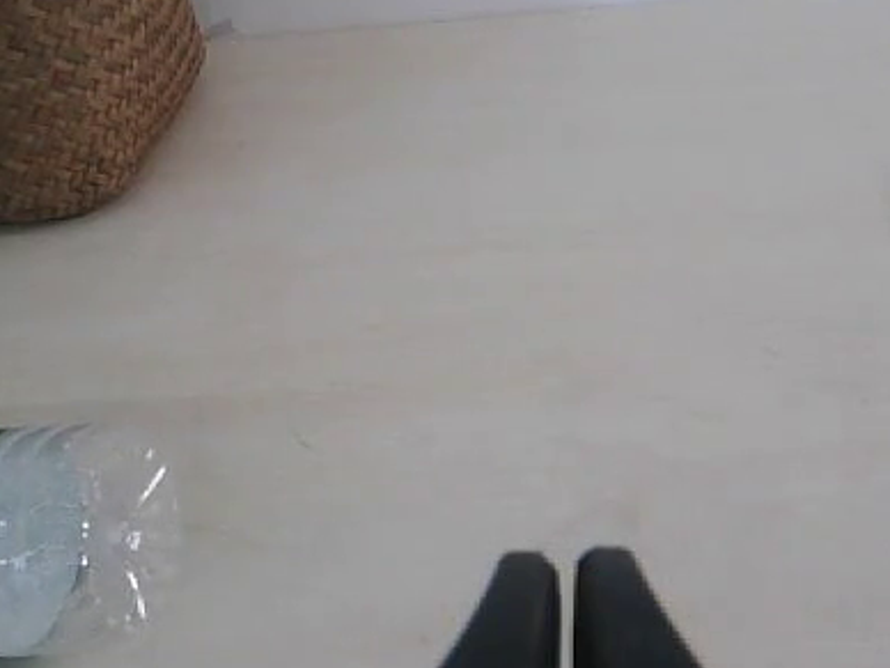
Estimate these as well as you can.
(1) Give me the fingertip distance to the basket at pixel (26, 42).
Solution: 0.405 m.
